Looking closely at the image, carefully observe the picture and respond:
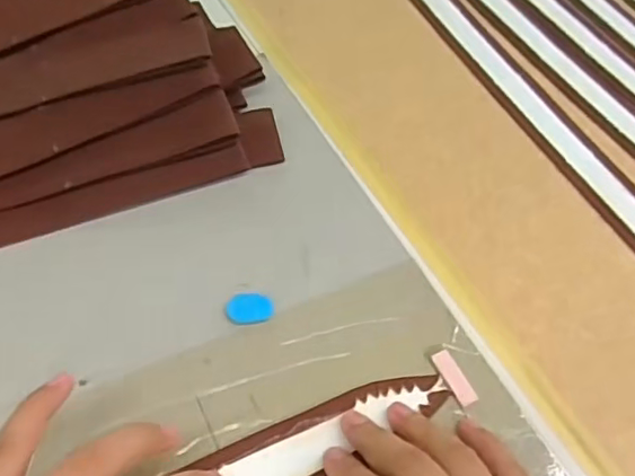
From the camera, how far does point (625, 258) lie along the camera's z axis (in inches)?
14.75

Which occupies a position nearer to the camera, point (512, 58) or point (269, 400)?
point (269, 400)

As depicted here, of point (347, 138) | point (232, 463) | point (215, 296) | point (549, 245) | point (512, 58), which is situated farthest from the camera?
point (512, 58)

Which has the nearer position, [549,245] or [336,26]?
[549,245]

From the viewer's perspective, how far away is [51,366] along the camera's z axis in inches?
12.03

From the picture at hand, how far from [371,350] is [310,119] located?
0.540 feet

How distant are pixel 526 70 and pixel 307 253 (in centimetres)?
22.6

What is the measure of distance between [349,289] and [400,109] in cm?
14.4

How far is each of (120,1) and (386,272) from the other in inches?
9.63

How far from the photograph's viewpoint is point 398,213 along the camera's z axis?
0.384 m

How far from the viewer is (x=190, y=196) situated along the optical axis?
37.0 cm

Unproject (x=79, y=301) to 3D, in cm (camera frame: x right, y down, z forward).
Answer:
(-11.8, 3.2, 32.6)

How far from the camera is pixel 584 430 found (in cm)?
31.5

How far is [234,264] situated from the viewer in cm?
35.2

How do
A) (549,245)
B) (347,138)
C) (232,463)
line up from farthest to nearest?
(347,138) > (549,245) > (232,463)

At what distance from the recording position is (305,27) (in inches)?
18.85

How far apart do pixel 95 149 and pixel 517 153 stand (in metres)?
0.258

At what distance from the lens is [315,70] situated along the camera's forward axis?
455 mm

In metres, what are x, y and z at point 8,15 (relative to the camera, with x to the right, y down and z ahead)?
(-0.197, -0.142, 0.418)

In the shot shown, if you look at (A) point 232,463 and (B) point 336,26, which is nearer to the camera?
(A) point 232,463

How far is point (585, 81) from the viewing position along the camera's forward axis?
1.527 ft

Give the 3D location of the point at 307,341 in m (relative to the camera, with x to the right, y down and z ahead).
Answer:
(-0.005, 0.053, 0.333)

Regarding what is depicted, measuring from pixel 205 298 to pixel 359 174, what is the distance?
0.124 meters
